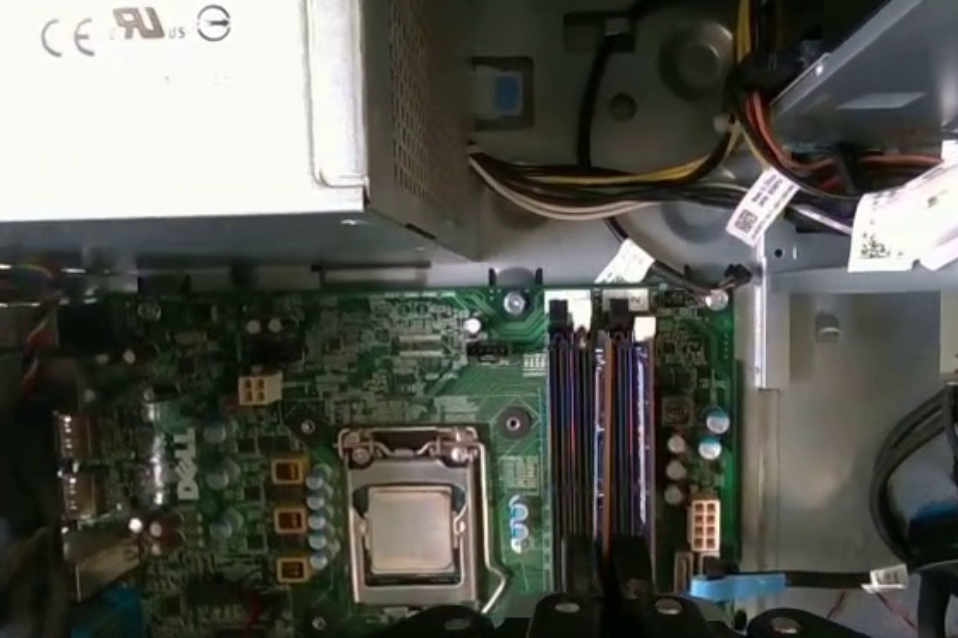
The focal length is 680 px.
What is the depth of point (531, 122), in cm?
24.7
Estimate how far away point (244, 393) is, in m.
0.238
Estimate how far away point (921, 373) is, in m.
0.262
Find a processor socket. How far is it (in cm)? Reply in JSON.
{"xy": [418, 494], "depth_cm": 24.4}
